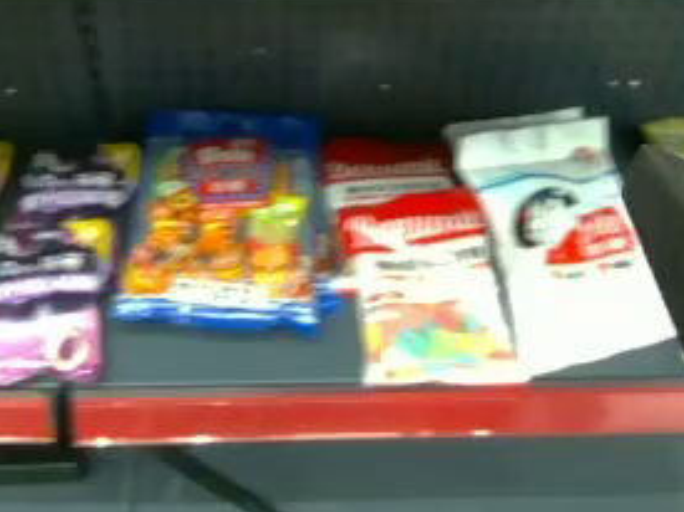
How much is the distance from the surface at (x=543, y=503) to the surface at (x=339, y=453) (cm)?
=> 24.5 cm
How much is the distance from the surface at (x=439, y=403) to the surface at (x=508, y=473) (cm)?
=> 42.1 cm
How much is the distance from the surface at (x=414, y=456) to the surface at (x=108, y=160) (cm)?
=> 52.5 cm
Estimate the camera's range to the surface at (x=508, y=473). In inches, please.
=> 40.1 in
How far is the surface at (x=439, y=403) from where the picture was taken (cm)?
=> 64.4 cm
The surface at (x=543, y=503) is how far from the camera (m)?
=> 1.004 m
